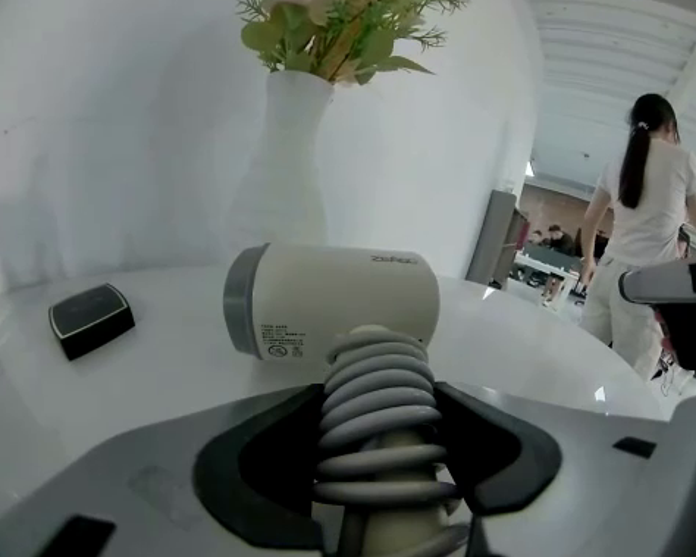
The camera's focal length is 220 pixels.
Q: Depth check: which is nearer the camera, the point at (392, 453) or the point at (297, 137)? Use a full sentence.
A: Between the point at (392, 453) and the point at (297, 137), the lens is nearest to the point at (392, 453).
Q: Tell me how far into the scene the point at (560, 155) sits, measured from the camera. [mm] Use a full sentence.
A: Relative to the camera, the point at (560, 155) sits at a depth of 2525 mm.
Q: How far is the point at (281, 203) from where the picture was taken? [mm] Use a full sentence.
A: Looking through the camera, the point at (281, 203) is about 167 mm away.
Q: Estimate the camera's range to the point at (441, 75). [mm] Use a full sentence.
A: In camera coordinates, the point at (441, 75) has a depth of 417 mm.
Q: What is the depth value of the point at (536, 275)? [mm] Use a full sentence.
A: Relative to the camera, the point at (536, 275) sits at a depth of 3115 mm.
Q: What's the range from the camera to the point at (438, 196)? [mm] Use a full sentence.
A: The photo places the point at (438, 196) at a depth of 620 mm.
